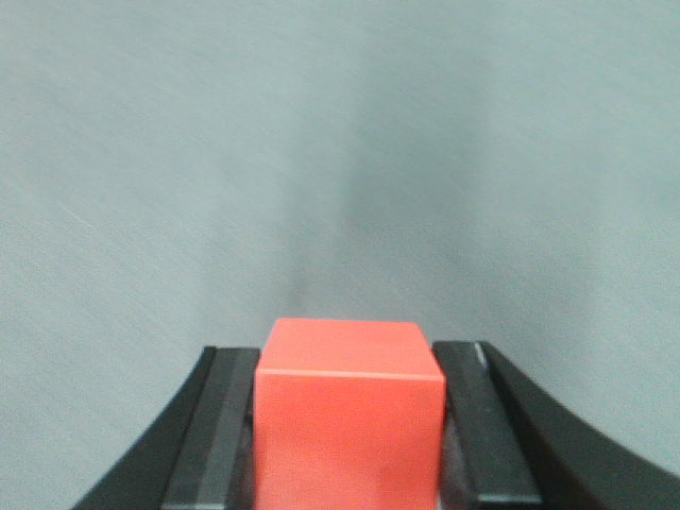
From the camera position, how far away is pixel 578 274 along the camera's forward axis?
0.24m

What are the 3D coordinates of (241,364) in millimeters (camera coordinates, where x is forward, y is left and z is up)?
(106, 20, -26)

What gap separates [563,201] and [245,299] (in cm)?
15.5

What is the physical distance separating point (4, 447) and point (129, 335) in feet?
0.22

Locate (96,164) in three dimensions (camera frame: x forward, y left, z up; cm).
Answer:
(24.3, 11.2, 3.4)

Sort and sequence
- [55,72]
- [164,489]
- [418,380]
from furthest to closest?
1. [55,72]
2. [418,380]
3. [164,489]

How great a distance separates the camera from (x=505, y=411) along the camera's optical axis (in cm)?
9.4

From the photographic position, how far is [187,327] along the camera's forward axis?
0.23m

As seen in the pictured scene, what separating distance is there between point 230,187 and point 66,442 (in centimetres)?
12.8

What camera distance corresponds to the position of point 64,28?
0.831 feet

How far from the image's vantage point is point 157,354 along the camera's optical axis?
0.23 meters

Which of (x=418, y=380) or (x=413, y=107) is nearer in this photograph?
(x=418, y=380)

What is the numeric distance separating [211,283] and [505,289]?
0.438 feet

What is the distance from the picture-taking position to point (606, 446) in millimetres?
77

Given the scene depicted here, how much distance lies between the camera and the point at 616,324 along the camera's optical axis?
0.24 meters

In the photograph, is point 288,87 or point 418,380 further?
point 288,87

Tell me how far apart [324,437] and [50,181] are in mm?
202

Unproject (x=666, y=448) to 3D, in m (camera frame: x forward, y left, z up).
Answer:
(0.231, -0.143, -0.093)

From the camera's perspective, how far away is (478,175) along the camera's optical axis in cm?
25.0

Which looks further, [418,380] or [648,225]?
[648,225]

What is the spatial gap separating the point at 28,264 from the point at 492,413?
21.7 centimetres

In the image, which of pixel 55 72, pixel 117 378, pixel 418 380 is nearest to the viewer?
pixel 418 380

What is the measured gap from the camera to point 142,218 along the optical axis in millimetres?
240
